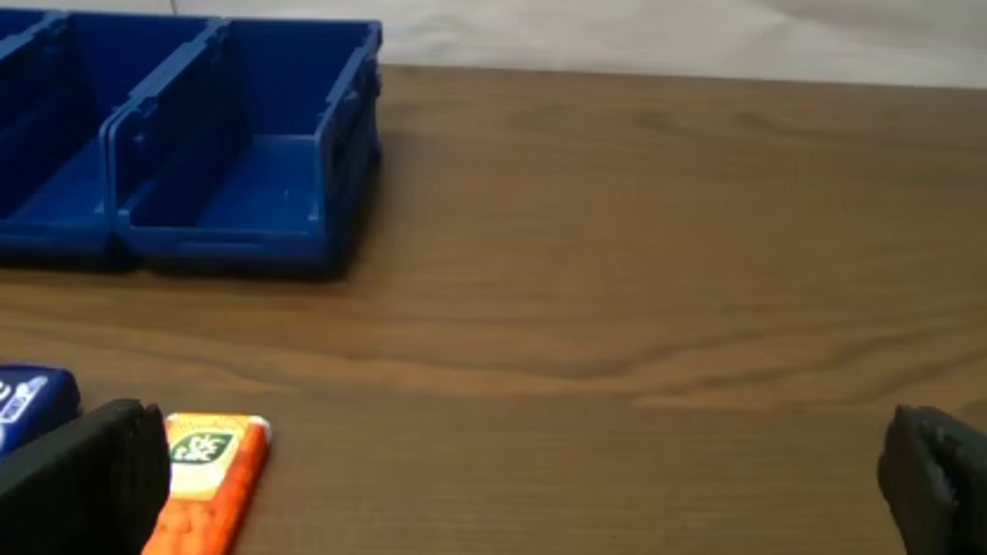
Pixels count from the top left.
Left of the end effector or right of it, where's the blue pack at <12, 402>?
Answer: left
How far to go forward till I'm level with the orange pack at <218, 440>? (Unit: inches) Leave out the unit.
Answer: 4.8
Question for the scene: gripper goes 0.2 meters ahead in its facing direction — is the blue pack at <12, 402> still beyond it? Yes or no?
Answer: No
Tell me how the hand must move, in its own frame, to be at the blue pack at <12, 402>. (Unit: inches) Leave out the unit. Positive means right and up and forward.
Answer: -7.4, -5.1, 5.0
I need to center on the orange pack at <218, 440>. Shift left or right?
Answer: left
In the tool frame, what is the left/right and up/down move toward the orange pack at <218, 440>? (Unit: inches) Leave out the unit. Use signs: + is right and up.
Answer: -4.5, -5.5
